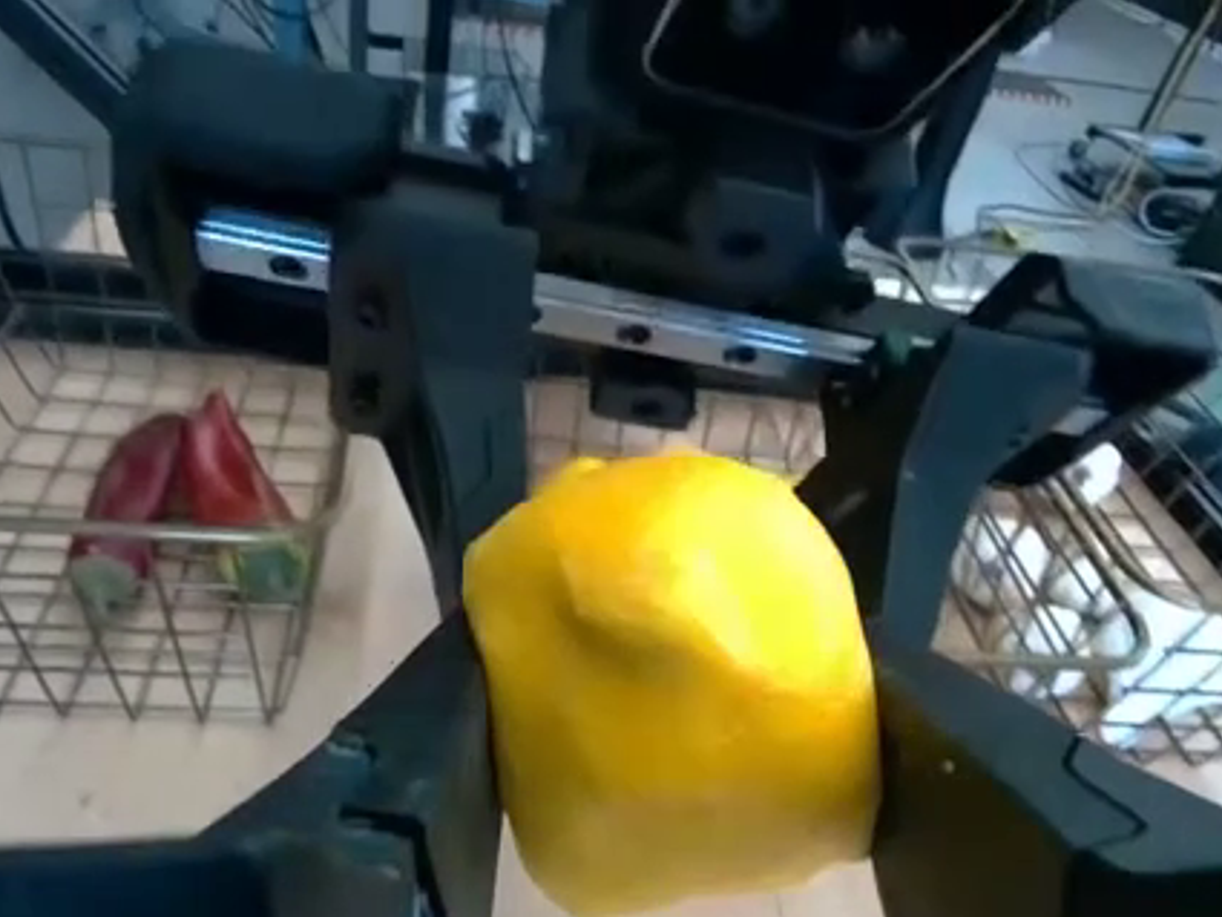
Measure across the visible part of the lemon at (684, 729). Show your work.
Actual size: about 4.4 cm
Endpoints: (634, 459), (715, 891)
Apparent size = sqrt((715 - 634)^2 + (891 - 459)^2) = 440 px
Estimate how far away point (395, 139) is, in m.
0.140
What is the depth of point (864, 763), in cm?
8.9
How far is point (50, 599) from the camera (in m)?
0.369
